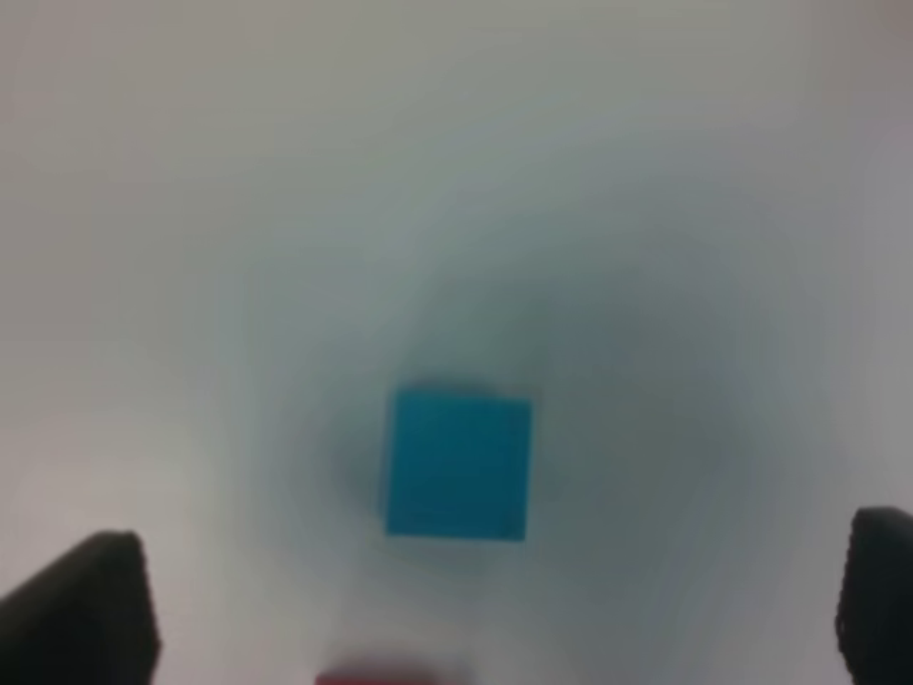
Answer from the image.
Question: How far to go forward till I'm level with the blue block located at [458, 460]? Reply in plain English.
Answer: Moving straight along its axis, the tool tip reaches the level of the blue block located at [458, 460] after 107 millimetres.

Question: Determine the left-right offset of the blue block located at [458, 460] from the fingertips. Reply in plain English.
Answer: The lateral shift required before the jaws line up with the blue block located at [458, 460] is 3 millimetres to the left.

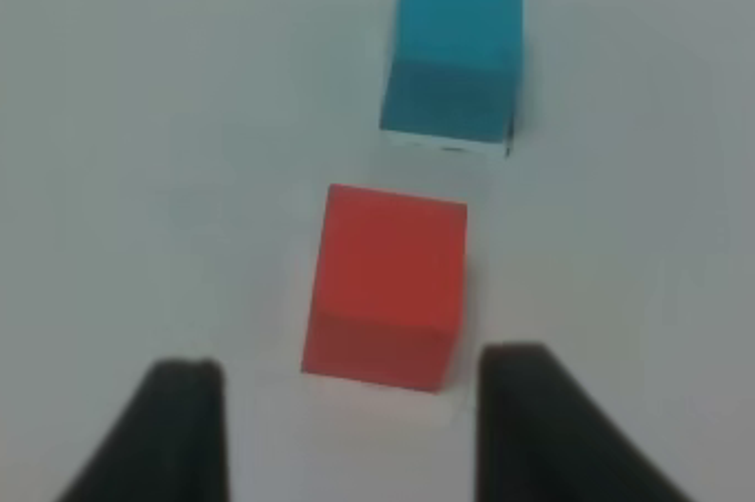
Question: How far to go forward till I'm level with the blue block located at [459, 43]? Reply in plain English.
Answer: Moving straight along its axis, the tool tip reaches the level of the blue block located at [459, 43] after 279 millimetres.

Question: Determine the left-right offset of the red block located at [386, 308] from the fingertips. Reply in plain English.
Answer: The lateral shift required before the jaws line up with the red block located at [386, 308] is 22 millimetres to the right.

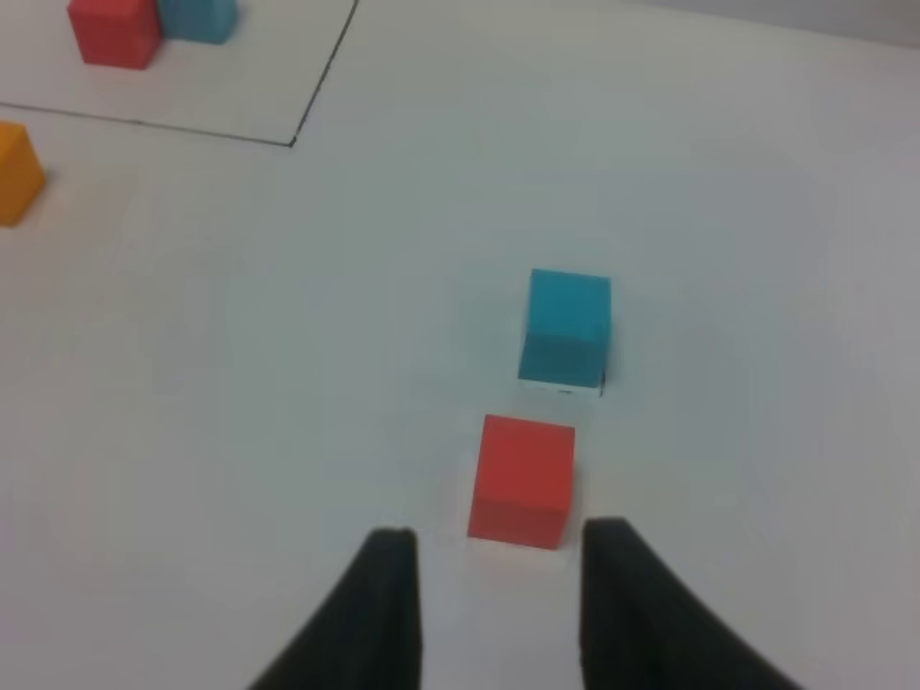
Question: How far to go forward till I'm level with the red block located at [522, 495]? Reply in plain English.
Answer: Moving straight along its axis, the tool tip reaches the level of the red block located at [522, 495] after 195 millimetres.

Question: Determine the left-right offset of the blue block located at [569, 329] from the fingertips. Reply in plain English.
Answer: The lateral shift required before the jaws line up with the blue block located at [569, 329] is 49 millimetres to the right.

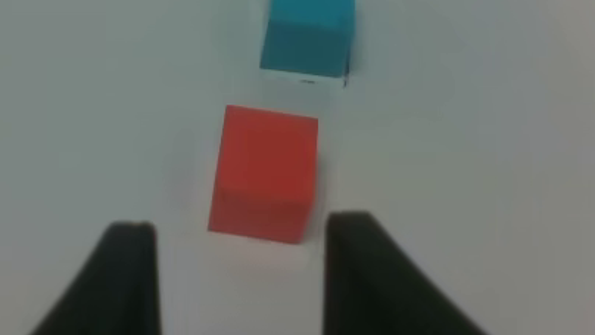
Question: How far to go forward till I'm level with the red block located at [264, 188]? Reply in plain English.
Answer: Moving straight along its axis, the tool tip reaches the level of the red block located at [264, 188] after 195 millimetres.

Question: Determine the left-right offset of the red block located at [264, 188] from the fingertips. Reply in plain English.
Answer: The lateral shift required before the jaws line up with the red block located at [264, 188] is 22 millimetres to the right.

